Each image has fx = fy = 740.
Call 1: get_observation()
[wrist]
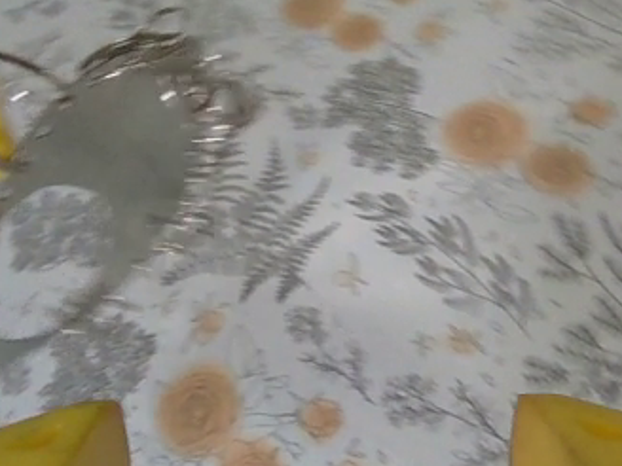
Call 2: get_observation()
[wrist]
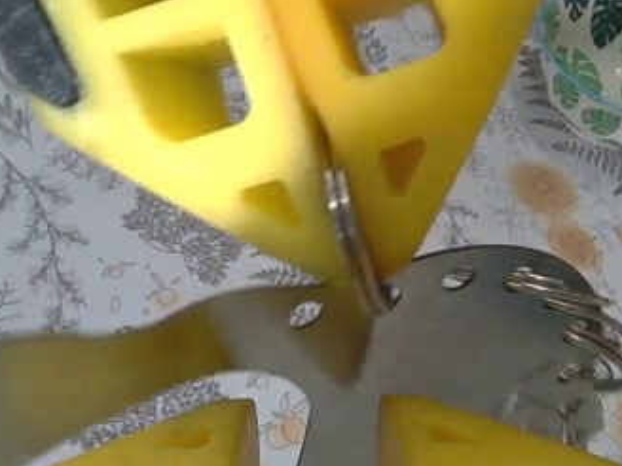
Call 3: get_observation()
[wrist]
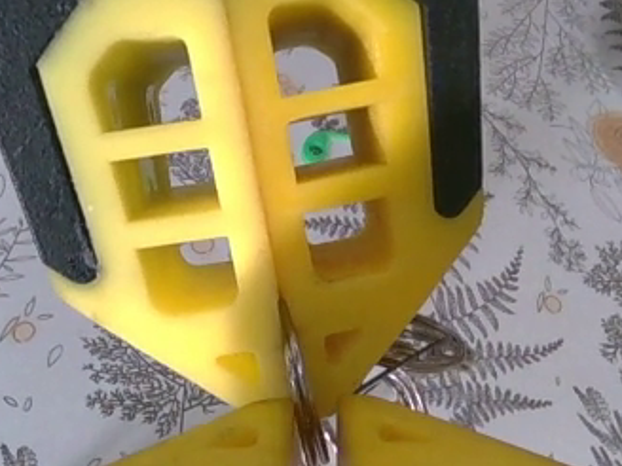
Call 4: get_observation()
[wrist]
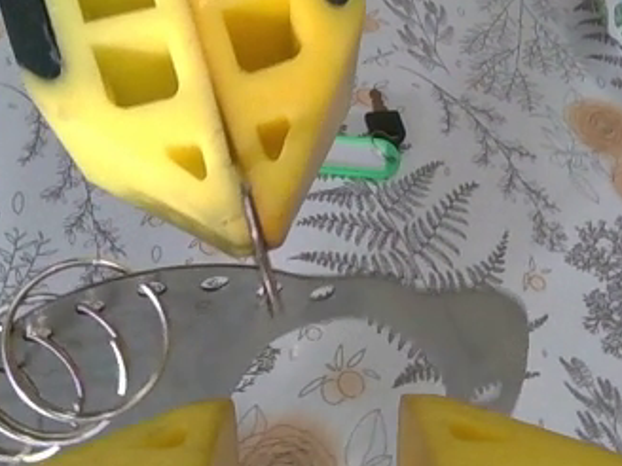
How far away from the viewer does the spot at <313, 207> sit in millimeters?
approximately 335 millimetres
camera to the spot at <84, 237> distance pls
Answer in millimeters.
approximately 308 millimetres
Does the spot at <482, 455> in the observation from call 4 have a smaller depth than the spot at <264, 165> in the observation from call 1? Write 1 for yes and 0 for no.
1
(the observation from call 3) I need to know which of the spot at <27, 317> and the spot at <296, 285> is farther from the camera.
the spot at <27, 317>
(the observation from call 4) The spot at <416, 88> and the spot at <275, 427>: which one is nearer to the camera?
the spot at <275, 427>
